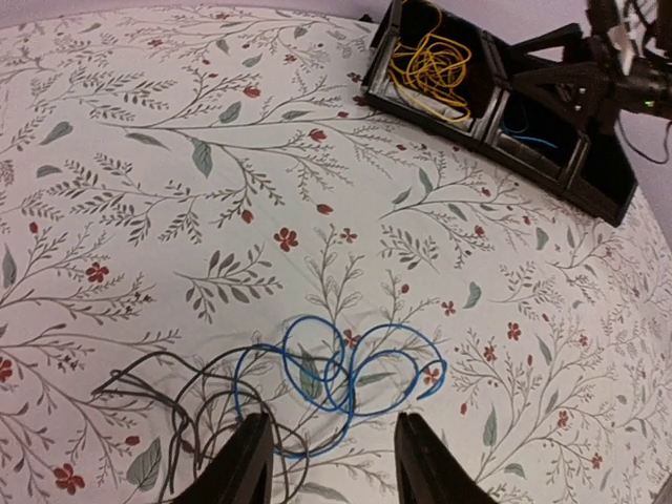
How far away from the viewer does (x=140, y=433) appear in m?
0.159

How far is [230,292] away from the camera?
0.213m

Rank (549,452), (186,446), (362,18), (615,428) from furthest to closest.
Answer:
(362,18) → (615,428) → (549,452) → (186,446)

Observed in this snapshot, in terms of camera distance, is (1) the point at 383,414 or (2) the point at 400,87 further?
(2) the point at 400,87

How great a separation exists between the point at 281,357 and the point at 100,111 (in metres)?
0.243

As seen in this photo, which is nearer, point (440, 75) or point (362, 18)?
point (440, 75)

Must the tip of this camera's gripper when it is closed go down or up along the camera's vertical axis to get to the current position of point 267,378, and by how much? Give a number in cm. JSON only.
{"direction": "down", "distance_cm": 2.4}

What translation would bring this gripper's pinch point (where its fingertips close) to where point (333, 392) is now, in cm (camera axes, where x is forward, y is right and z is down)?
(11.0, 0.0, 3.5)

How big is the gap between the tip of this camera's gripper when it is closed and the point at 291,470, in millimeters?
113

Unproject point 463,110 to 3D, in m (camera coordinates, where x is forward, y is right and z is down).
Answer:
(0.310, 0.125, -0.131)

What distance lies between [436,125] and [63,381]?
35.0cm

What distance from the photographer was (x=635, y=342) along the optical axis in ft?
1.046

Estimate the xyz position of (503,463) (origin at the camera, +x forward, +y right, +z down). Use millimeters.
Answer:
(211, 126, 160)

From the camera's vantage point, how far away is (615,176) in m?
0.364

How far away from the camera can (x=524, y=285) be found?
0.959ft

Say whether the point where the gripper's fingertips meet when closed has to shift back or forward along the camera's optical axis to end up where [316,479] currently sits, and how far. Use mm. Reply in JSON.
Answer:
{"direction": "forward", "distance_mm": 83}

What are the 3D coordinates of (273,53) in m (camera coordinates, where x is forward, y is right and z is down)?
(0.331, -0.061, -0.201)

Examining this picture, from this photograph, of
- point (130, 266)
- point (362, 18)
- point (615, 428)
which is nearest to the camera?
point (130, 266)

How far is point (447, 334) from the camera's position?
0.805ft

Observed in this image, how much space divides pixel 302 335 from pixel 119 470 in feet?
0.453

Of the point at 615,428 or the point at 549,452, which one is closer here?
the point at 549,452

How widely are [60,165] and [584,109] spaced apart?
0.436 meters

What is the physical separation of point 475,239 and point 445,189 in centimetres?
5.3

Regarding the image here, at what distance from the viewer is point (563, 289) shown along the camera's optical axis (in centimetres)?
30.8

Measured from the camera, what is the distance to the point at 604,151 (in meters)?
0.389

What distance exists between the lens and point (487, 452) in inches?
8.35

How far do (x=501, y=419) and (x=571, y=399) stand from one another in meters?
0.094
